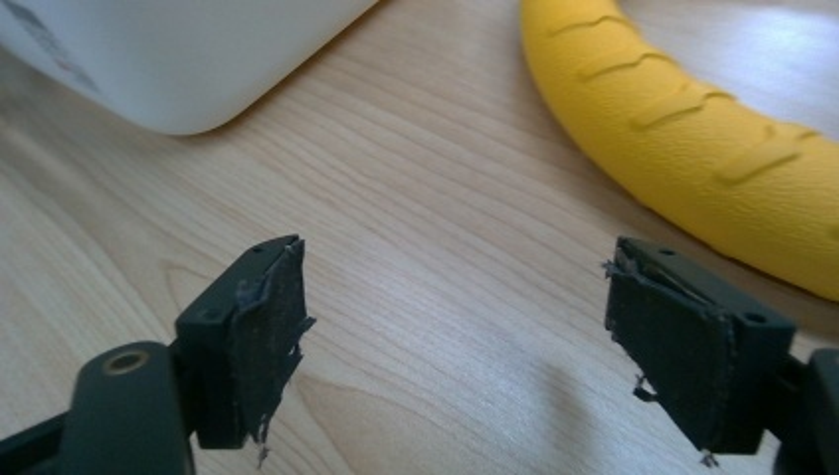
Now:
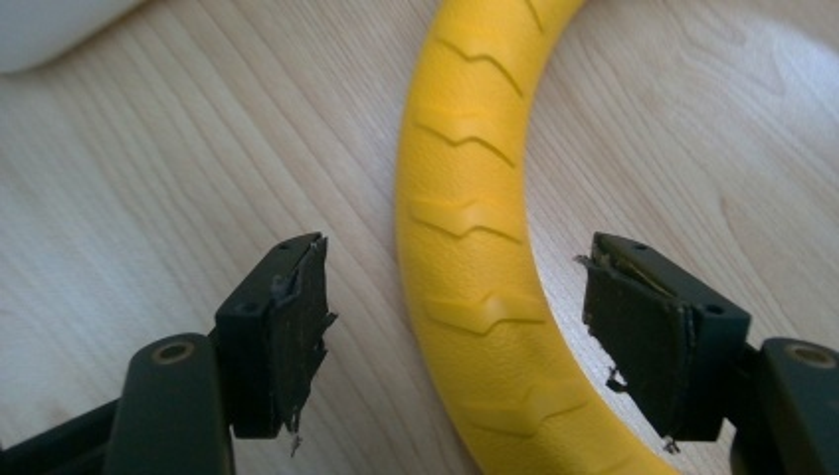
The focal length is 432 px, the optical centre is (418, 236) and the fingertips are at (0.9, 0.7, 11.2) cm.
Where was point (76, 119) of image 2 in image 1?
[256, 154]
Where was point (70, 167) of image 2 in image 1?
[259, 184]
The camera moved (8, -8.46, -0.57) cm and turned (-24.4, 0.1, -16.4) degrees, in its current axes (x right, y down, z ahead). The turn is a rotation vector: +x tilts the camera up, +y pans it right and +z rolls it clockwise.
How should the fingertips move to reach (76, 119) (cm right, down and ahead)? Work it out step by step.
Match in image 1: (256, 154)
Lens distortion: small
Corrected for the turn = (256, 154) rotated by (24.4, -0.1, 16.4) degrees = (285, -124)
Parallax in y = -124 - 119 = -243 px
Pixels from centre = -124 - 236 = -360 px
Depth = (focal length * move down - pixels from centre * move ahead) / parallax = (432 * (-8.46) - (-360) * (-0.57)) / (-243) = (-3654.72 - 205.2) / (-243) = -3859.92 / (-243) = 15.9 cm
Right of the camera ~ -12.8 cm
Down from the camera ~ -4.4 cm
Offset = (right, down, depth) - fingertips = (-12.8, -4.4, 15.9) - (0.9, 0.7, 11.2) = (-13.7, -5.1, 4.7) cm
If I closed now, would that point be between the fingertips? no
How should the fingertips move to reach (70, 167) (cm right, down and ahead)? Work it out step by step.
Match in image 1: (259, 184)
Lens distortion: small
Corrected for the turn = (259, 184) rotated by (24.4, -0.1, 16.4) degrees = (283, -79)
Parallax in y = -79 - 167 = -246 px
Pixels from centre = -79 - 236 = -315 px
Depth = (focal length * move down - pixels from centre * move ahead) / parallax = (432 * (-8.46) - (-315) * (-0.57)) / (-246) = (-3654.72 - 179.55) / (-246) = -3834.27 / (-246) = 15.6 cm
Right of the camera ~ -12.7 cm
Down from the camera ~ -2.6 cm
Offset = (right, down, depth) - fingertips = (-12.7, -2.6, 15.6) - (0.9, 0.7, 11.2) = (-13.6, -3.3, 4.4) cm
If I closed now, would that point be between the fingertips? no
